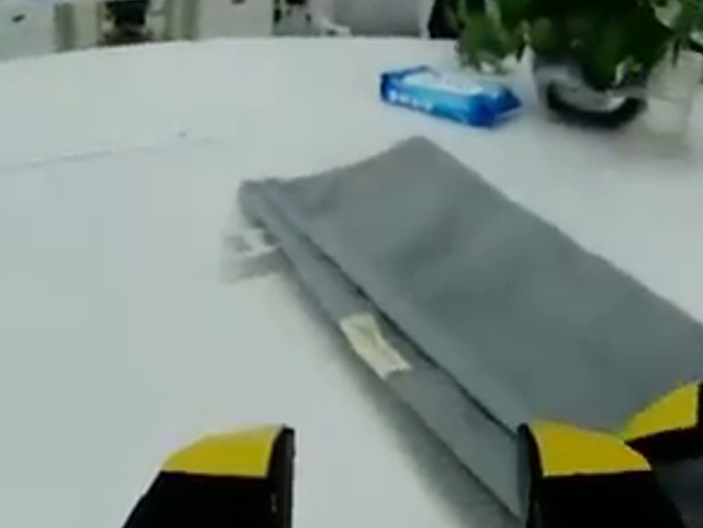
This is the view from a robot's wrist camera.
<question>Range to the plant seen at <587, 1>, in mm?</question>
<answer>533 mm</answer>
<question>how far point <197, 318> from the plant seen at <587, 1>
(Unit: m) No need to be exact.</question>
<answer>0.59 m</answer>
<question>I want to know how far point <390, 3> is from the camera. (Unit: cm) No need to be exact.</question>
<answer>216 cm</answer>
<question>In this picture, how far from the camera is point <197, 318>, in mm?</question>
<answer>272 mm</answer>
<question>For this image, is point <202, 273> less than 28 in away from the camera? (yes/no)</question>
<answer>yes</answer>
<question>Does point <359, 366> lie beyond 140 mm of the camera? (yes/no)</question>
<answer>yes</answer>
